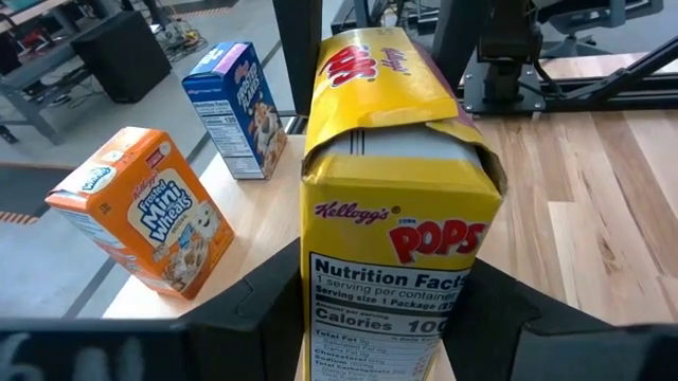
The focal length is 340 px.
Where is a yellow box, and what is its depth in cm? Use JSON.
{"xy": [404, 183], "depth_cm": 6.0}
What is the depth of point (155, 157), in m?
0.234
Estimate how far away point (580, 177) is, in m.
0.476
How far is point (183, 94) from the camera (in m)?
2.993
